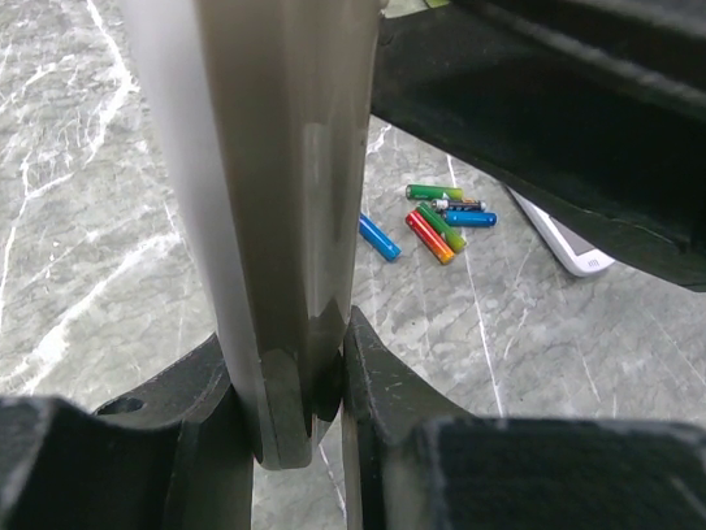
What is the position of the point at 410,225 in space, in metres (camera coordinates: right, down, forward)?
(0.040, -0.028, 0.366)

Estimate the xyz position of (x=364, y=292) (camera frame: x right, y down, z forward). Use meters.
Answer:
(0.007, 0.018, 0.328)

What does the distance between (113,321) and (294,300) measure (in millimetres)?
241

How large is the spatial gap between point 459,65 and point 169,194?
0.276m

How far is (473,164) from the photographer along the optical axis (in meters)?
0.088

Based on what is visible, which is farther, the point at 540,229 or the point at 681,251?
the point at 540,229

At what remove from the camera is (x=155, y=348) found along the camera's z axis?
0.884 ft

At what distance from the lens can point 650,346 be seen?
1.262ft

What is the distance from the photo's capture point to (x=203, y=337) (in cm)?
28.1

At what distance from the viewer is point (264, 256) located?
5.5 centimetres

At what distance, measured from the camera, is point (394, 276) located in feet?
1.124

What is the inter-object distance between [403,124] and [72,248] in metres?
0.261

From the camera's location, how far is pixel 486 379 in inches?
12.84

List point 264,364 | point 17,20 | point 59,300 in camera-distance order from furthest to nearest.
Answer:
point 17,20
point 59,300
point 264,364

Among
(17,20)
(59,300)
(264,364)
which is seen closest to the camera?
(264,364)

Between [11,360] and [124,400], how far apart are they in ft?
0.709

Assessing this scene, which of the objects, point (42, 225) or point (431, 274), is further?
point (431, 274)

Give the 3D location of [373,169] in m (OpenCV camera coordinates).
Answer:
(0.015, -0.072, 0.384)

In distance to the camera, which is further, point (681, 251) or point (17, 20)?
point (17, 20)

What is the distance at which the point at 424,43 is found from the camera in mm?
78

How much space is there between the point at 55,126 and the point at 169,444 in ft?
1.094

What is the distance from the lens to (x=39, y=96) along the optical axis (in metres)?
0.323

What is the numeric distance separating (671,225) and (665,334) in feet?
1.195
